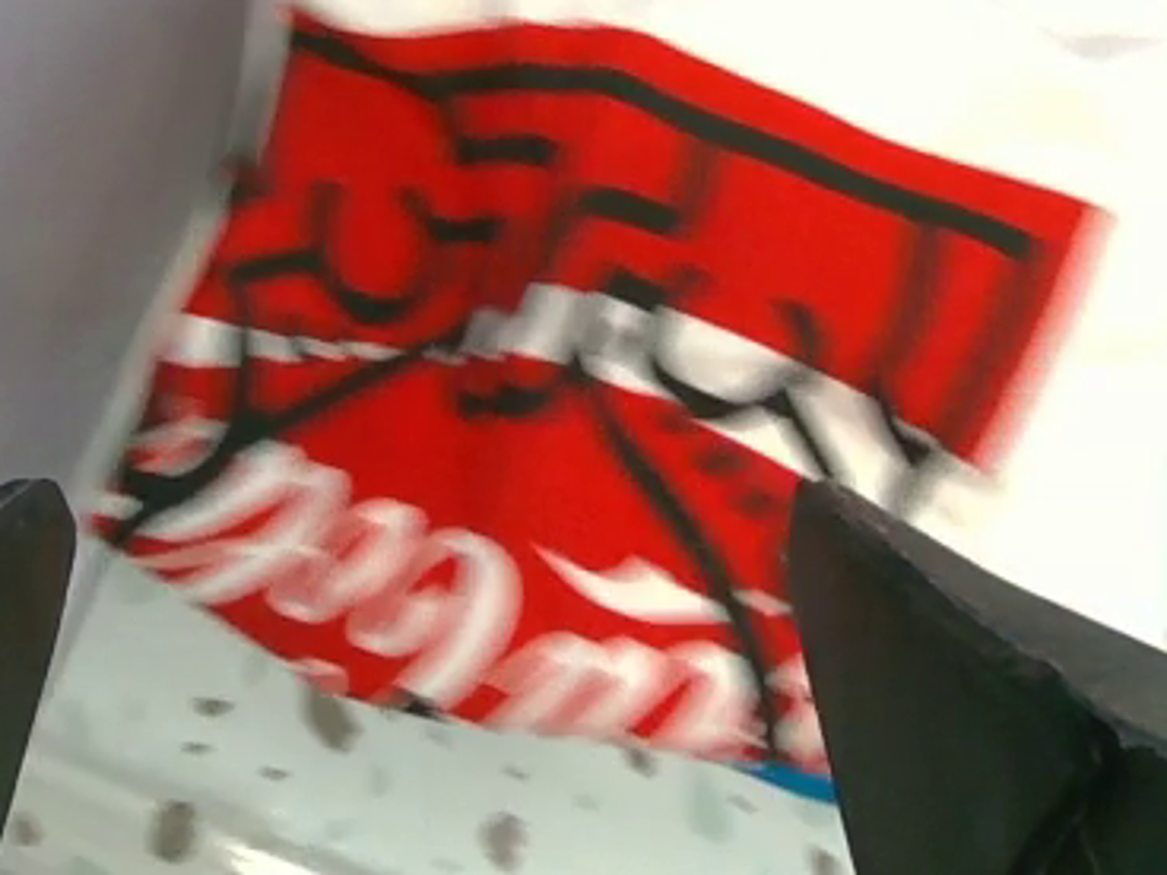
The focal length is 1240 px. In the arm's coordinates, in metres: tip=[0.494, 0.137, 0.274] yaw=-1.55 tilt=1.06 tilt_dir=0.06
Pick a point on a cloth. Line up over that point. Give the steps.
Cloth: pixel (632, 226)
Going straight down, the gripper lands at: (491, 538)
Gap right in the image ~ 0.033 m
Gap up in the image ~ 0.070 m
Image right, in the arm's axes = (cos(yaw), sin(yaw)) = (cos(-1.55), sin(-1.55)) = (0.021, -1.000)
Image up, in the arm's axes = (-sin(yaw), cos(yaw)) = (1.000, 0.021)
Move = gap right * image right + gap up * image up = 0.033 * (0.021, -1.000) + 0.070 * (1.000, 0.021) = (0.071, -0.032) m
Target = tip + move = (0.494, 0.137) + (0.071, -0.032) = (0.565, 0.105) m
Length of the move = sqrt(0.071**2 + (-0.032)**2) = 0.078 m
Lined up to begin with (within 0.02 m)? 0.078 >= 0.02, so no
